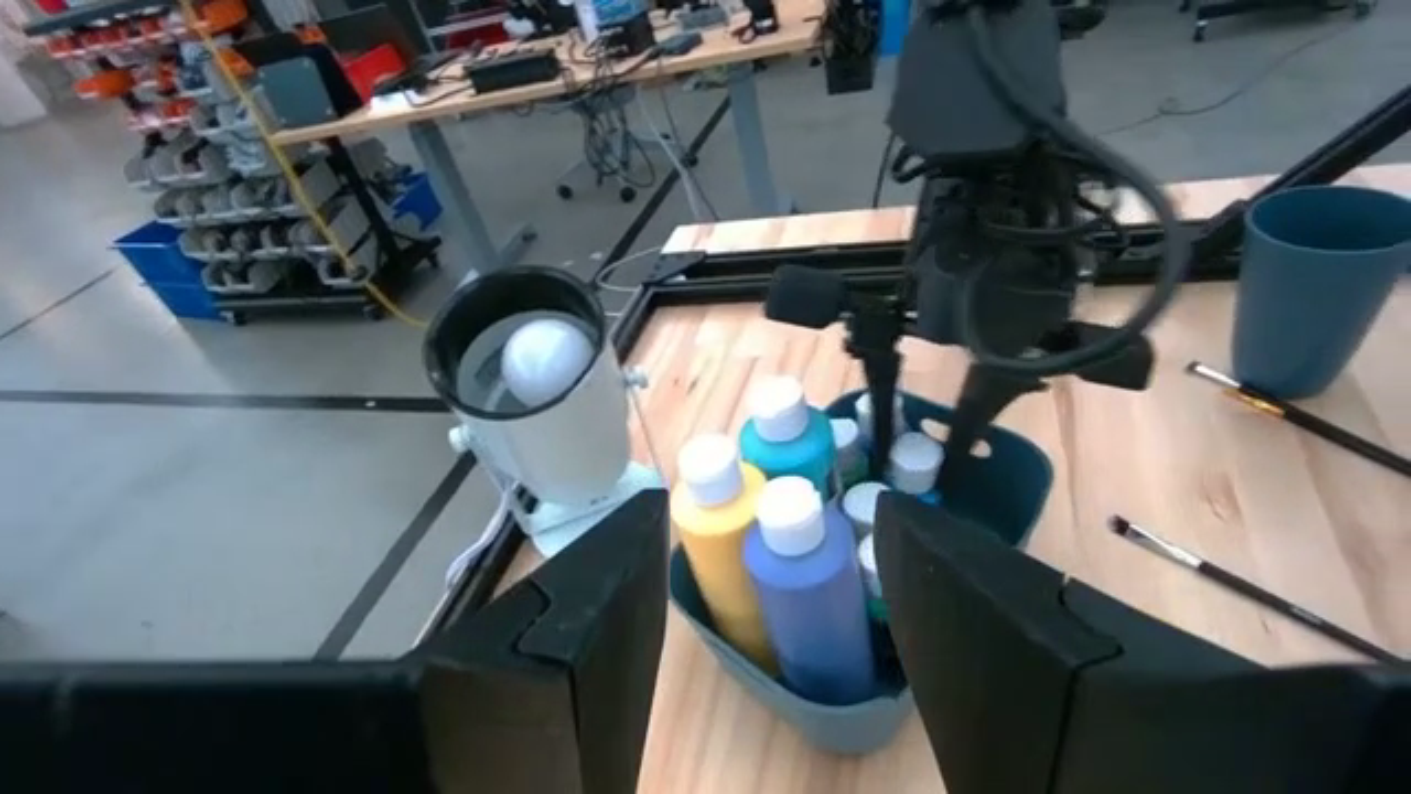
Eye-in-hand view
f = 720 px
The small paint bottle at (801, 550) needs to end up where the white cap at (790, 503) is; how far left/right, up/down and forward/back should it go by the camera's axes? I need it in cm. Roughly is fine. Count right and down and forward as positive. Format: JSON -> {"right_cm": -1, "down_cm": -2, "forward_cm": 0}
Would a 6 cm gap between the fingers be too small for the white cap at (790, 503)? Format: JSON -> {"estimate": false}
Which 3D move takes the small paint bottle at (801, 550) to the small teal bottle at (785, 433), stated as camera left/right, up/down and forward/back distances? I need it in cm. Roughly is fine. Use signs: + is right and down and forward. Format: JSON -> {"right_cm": 0, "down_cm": -5, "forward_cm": 5}
